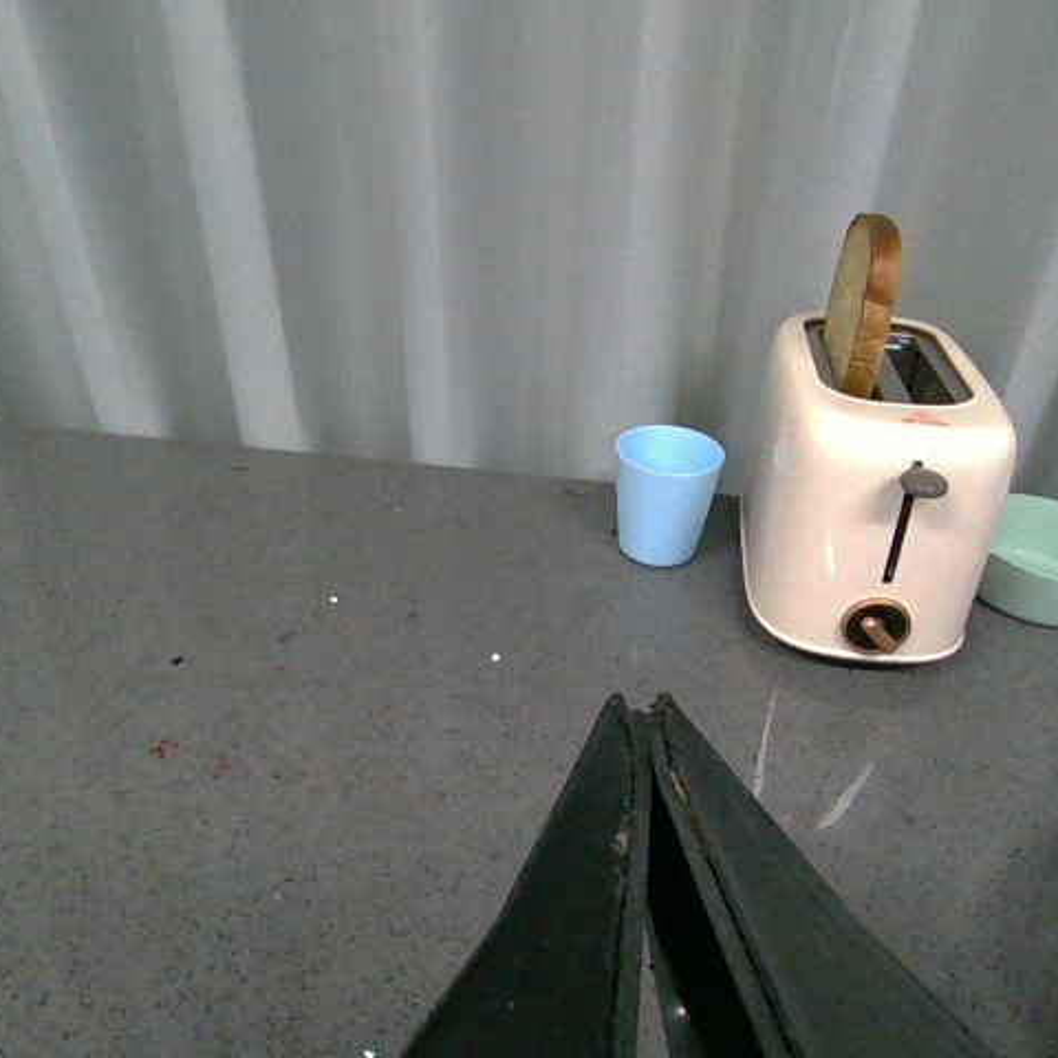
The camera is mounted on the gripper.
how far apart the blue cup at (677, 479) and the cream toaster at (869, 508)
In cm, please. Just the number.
14.1
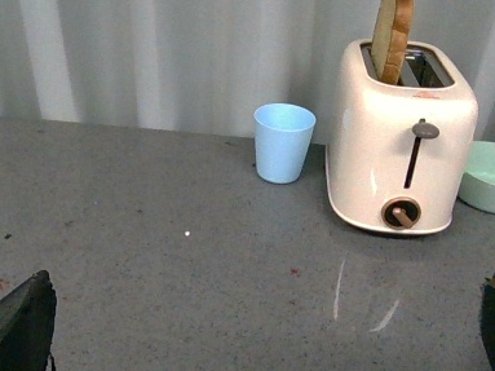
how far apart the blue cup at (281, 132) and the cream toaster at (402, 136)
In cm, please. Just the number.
15.7
